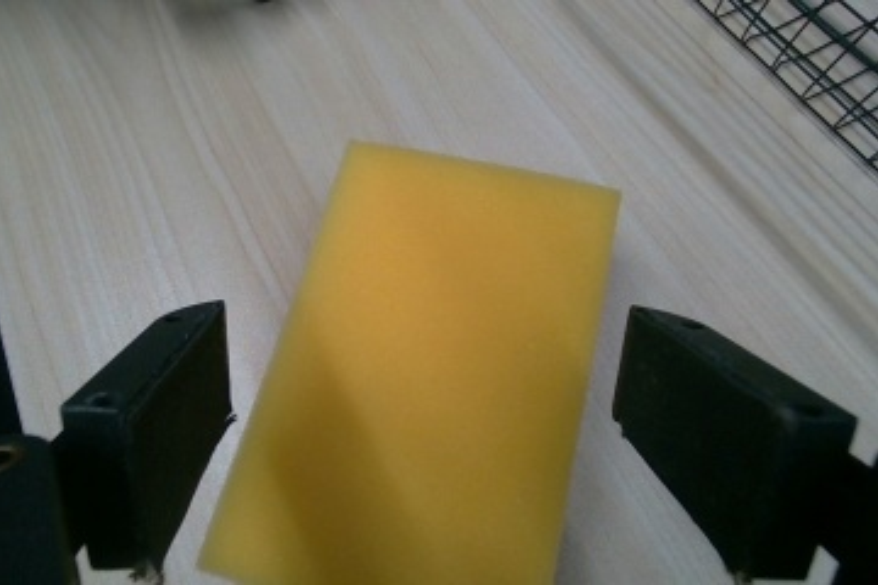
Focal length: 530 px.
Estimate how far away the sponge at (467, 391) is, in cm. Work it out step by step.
Physical span ~ 6.9 cm
Edge pixels: (275, 357), (582, 412)
Span in the image = sqrt((582 - 275)**2 + (412 - 357)**2) = 312 px
Distance from the camera = focal length * physical span / span in the image = 530 * 6.9 / 312 = 11.7 cm
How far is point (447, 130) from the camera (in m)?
0.175
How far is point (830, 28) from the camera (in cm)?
17.2
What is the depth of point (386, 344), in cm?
12.3
